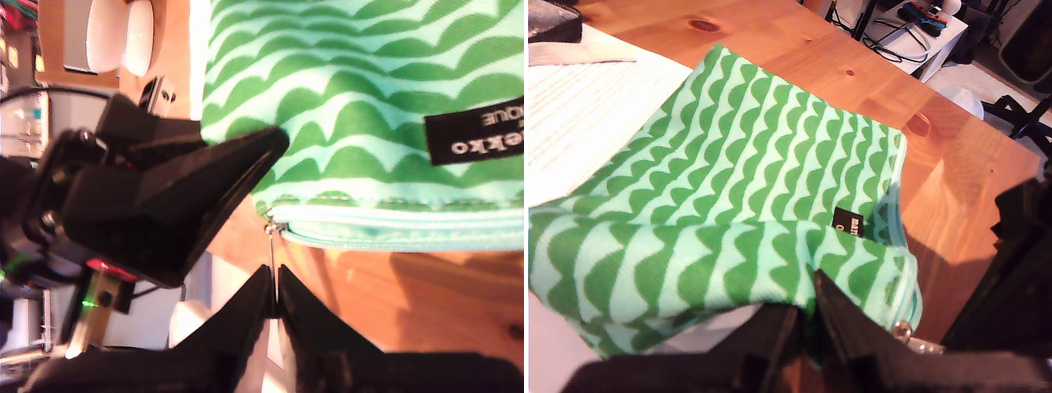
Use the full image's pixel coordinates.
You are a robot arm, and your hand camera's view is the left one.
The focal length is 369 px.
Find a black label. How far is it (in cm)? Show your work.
Location: (475, 137)
Opposite edges: (472, 109), (483, 160)
Span in the image = sqrt((483 - 472)^2 + (160 - 109)^2) = 52 px
Physical span ≈ 1.8 cm
Depth = focal length * physical span / span in the image = 369 * 1.8 / 52 = 12.8 cm
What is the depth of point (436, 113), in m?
0.132
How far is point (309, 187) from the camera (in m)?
0.139
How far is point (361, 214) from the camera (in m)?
0.128
